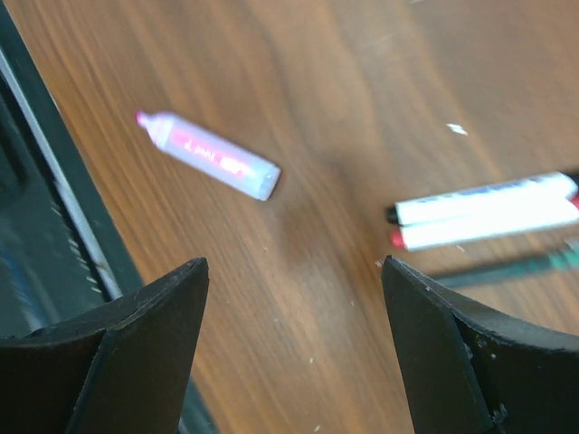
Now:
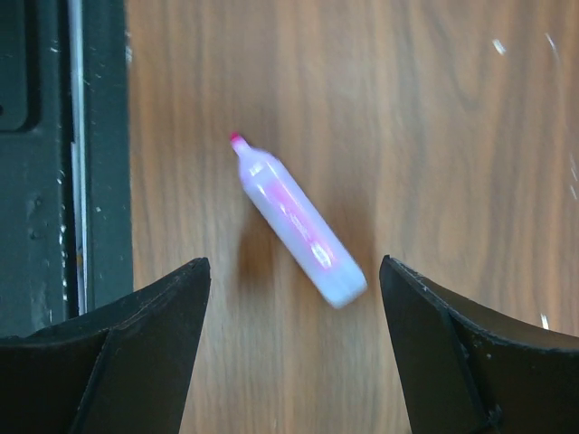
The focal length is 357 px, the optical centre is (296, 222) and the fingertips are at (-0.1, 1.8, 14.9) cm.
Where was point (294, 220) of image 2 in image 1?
[198, 149]
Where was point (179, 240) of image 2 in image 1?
[143, 210]
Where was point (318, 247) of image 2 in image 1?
[226, 160]
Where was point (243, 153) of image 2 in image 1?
[145, 121]
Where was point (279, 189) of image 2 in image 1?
[179, 133]
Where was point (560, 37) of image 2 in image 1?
out of view
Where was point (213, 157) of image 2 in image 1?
[135, 139]
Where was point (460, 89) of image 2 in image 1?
out of view
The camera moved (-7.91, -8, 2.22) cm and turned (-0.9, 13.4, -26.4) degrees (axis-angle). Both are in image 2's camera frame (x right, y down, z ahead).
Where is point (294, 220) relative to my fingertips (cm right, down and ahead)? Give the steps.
Match in image 1: (198, 149)
Lens distortion: small
With the camera's turn undone = (198, 149) rotated by (0.9, -13.4, 26.4) degrees = (153, 78)
Parallax in y = 78 - 220 = -142 px
Pixels from centre = 78 - 222 = -144 px
Depth = (focal length × move down - pixels from centre × move ahead) / parallax = (357 × (-8) - (-144) × 2.22) / (-142) = (-2856 - (-319.68)) / (-142) = -2536.32 / (-142) = 17.9 cm
Right of the camera = (x - centre x) × depth / focal length = (294 - 296) × 17.9 / 357 = -0.1 cm
Down from the camera = (y - centre y) × depth / focal length = (220 - 222) × 17.9 / 357 = -0.1 cm
From the fingertips = (right, down, depth) - fingertips = (-0.1, -0.1, 17.9) - (-0.1, 1.8, 14.9) = (0.0, -1.9, 3.0) cm
Between the fingers? no
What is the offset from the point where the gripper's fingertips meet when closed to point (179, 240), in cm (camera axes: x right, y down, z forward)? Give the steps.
Match in image 1: (143, 210)
Lens distortion: small
With the camera's turn undone = (143, 210) rotated by (0.9, -13.4, 26.4) degrees = (61, 106)
Parallax in y = 106 - 240 = -134 px
Pixels from centre = 106 - 222 = -116 px
Depth = (focal length × move down - pixels from centre × move ahead) / parallax = (357 × (-8) - (-116) × 2.22) / (-134) = (-2856 - (-257.52)) / (-134) = -2598.48 / (-134) = 19.4 cm
Right of the camera = (x - centre x) × depth / focal length = (179 - 296) × 19.4 / 357 = -6.4 cm
Down from the camera = (y - centre y) × depth / focal length = (240 - 222) × 19.4 / 357 = 1.0 cm
From the fingertips = (right, down, depth) - fingertips = (-6.4, 1.0, 19.4) - (-0.1, 1.8, 14.9) = (-6.3, -0.8, 4.5) cm
Between the fingers? no
